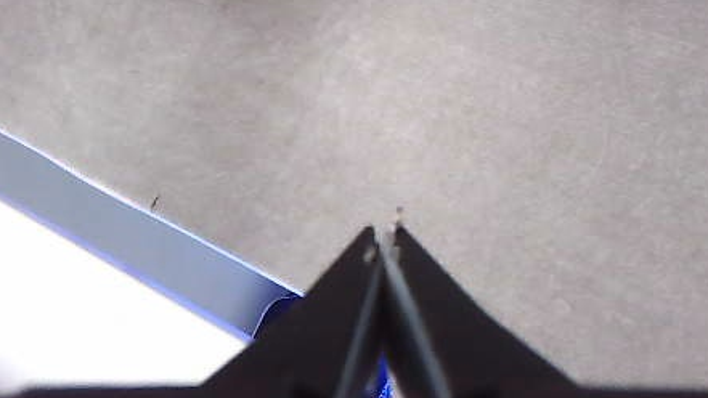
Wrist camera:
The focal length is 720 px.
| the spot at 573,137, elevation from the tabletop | 0 millimetres. |
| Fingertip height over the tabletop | 285 millimetres. |
